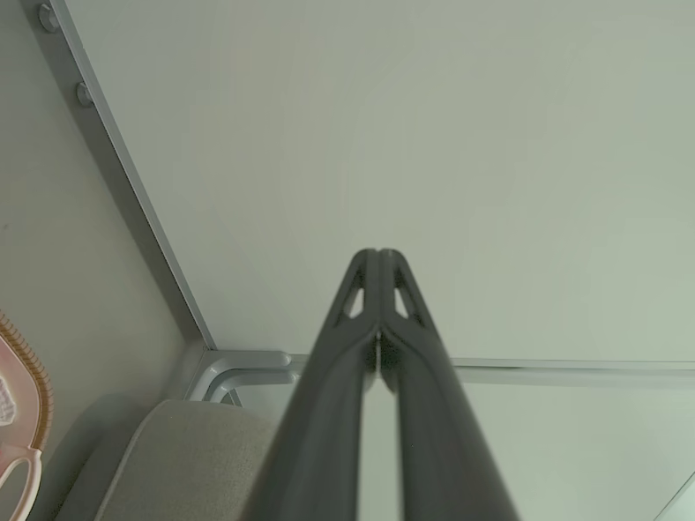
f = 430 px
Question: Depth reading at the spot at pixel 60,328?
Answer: Estimated at 24.6 inches.

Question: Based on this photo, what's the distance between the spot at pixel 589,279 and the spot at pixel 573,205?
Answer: Roughly 5.9 inches in a straight line.

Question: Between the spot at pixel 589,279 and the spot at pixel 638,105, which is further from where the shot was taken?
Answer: I think the spot at pixel 589,279.

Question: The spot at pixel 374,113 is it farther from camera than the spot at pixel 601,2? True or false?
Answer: true

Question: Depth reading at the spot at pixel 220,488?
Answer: It's about 22.4 inches away.

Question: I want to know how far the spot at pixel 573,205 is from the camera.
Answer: Its depth is about 23.4 inches.

